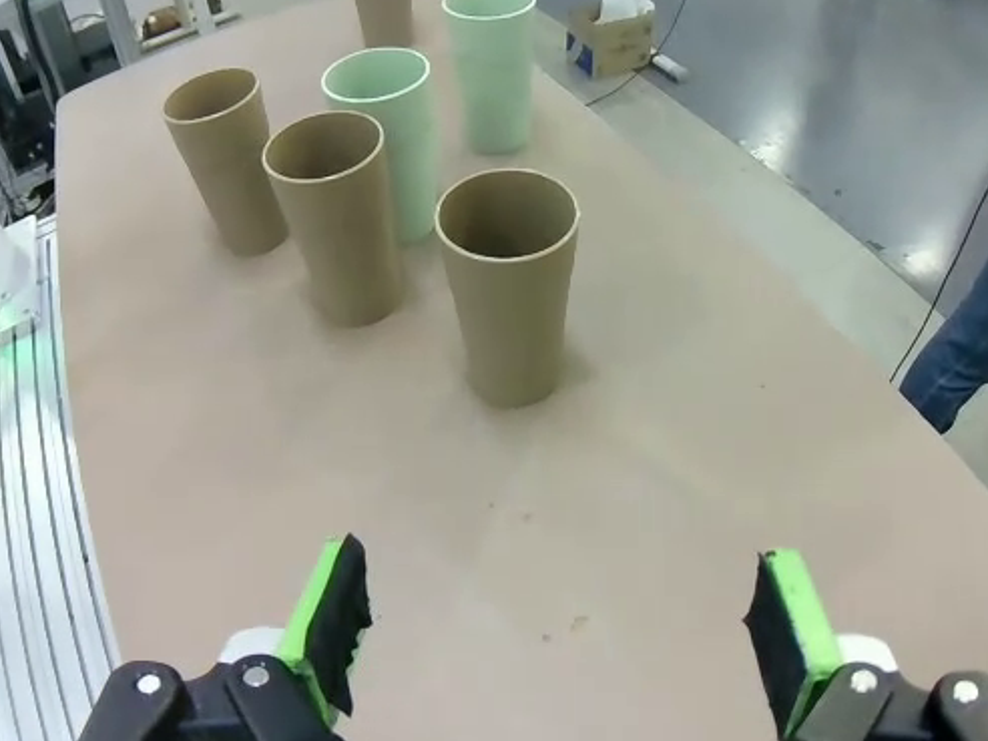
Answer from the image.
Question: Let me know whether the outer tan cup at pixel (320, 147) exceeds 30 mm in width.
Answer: Yes.

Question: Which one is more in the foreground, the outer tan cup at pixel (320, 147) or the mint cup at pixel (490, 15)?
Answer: The outer tan cup.

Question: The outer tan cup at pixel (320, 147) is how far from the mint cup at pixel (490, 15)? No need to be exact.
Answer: 0.26 m.

